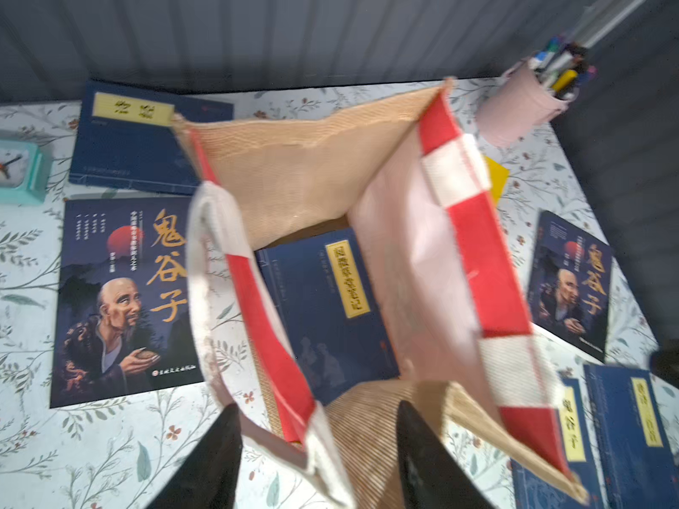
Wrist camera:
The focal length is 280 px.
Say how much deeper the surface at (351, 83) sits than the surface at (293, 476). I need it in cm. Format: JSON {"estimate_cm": 19.1}
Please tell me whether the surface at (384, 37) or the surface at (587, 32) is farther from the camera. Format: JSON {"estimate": "surface at (587, 32)"}
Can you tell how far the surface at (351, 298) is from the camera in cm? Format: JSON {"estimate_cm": 36.5}
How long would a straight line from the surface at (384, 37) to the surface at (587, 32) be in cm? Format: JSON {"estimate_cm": 41.6}
